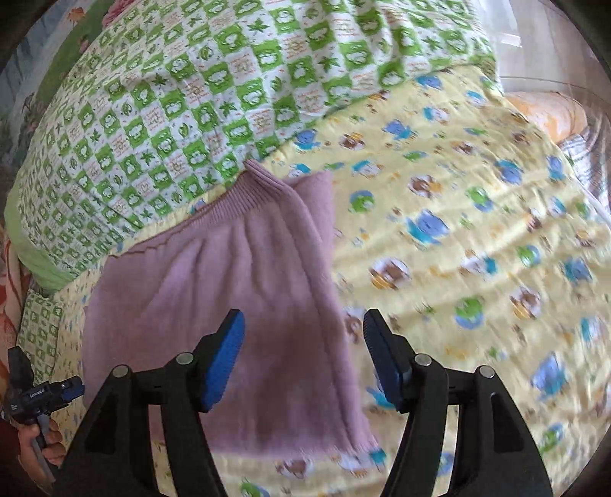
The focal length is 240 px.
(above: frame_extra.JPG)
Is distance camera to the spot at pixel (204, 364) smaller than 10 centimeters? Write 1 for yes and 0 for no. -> 1
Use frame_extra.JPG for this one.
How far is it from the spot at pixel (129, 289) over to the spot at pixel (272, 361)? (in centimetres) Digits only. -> 26.8
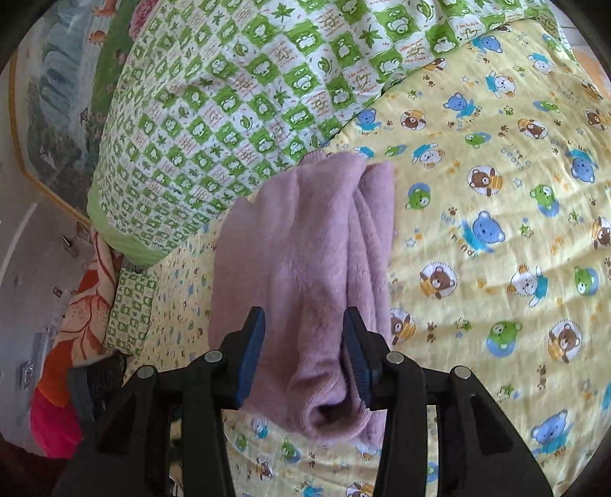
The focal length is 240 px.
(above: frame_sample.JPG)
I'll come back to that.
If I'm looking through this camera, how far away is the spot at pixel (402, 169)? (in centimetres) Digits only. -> 20.9
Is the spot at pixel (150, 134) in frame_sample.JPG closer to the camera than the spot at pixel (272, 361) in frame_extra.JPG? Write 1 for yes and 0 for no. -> 0
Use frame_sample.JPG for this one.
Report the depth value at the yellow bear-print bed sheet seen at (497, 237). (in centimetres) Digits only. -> 13.2
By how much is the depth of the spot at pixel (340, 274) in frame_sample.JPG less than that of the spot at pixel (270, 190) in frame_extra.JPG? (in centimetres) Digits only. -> 7.2
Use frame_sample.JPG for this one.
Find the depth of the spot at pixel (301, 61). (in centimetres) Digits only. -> 22.6
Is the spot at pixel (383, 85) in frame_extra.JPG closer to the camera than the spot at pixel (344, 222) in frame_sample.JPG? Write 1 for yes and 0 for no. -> 0
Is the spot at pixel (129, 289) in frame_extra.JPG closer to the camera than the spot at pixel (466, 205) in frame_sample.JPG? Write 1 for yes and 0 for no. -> 0
